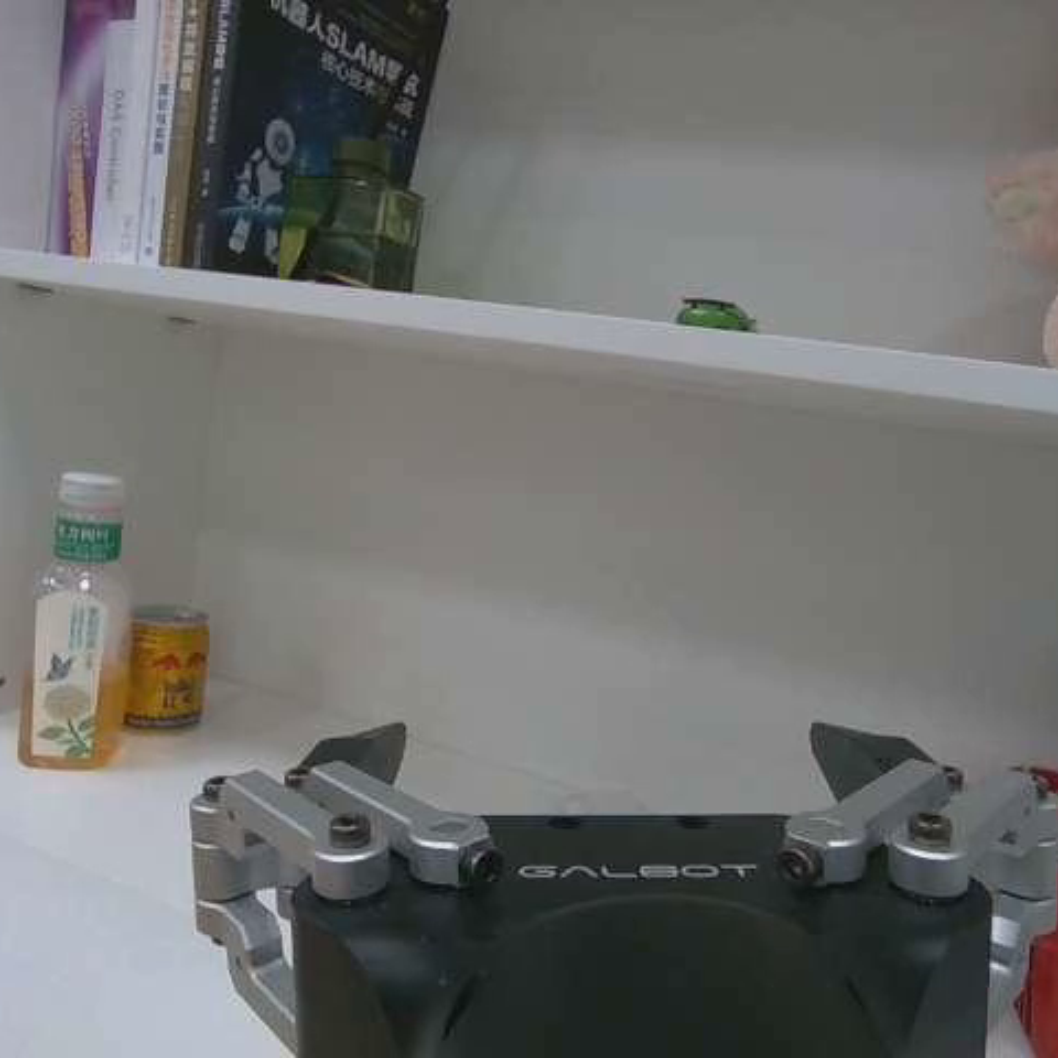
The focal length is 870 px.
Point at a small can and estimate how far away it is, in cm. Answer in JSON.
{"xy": [168, 633], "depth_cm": 66.1}
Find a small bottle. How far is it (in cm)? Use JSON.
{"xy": [73, 693], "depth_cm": 58.5}
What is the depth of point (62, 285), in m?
0.56
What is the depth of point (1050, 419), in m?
0.39
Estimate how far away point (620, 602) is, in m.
0.68
